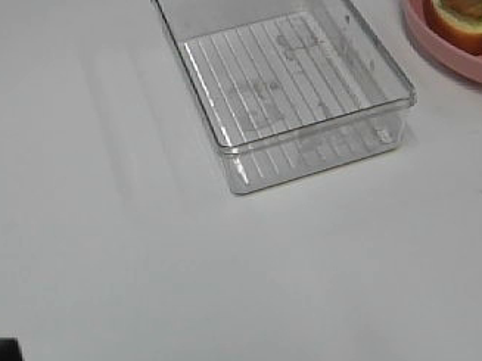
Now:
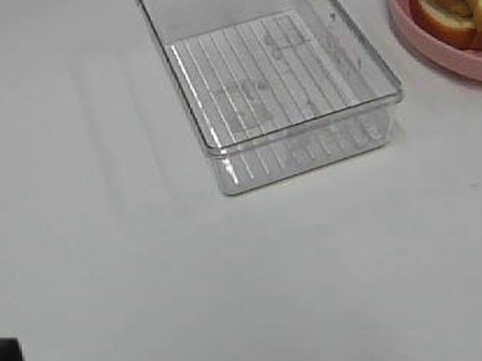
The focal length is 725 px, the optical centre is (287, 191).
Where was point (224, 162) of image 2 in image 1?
[235, 162]
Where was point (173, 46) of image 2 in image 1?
[186, 44]
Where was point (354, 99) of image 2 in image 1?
[366, 102]
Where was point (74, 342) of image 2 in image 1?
[81, 336]
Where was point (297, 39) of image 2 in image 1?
[309, 40]
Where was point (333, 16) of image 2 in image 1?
[347, 18]
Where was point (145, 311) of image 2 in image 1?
[152, 307]
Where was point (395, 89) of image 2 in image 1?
[408, 93]
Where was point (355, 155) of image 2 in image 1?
[366, 157]
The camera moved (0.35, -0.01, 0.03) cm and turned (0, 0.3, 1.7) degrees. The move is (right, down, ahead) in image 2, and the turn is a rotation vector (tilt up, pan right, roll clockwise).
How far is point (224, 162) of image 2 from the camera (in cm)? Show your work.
Match in image 1: (235, 162)
Lens distortion: small
Without the rotation = (235, 162) rotated by (0, -0.3, -1.7) degrees = (230, 164)
Shift in x = 230 - 224 = 6 px, too small to triangulate
Depth ≈ 44.9 cm
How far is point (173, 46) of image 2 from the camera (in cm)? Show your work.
Match in image 1: (186, 44)
Lens distortion: small
Without the rotation = (186, 44) rotated by (0, -0.3, -1.7) degrees = (178, 47)
Shift in x = 178 - 173 = 5 px, too small to triangulate
Depth ≈ 58.0 cm
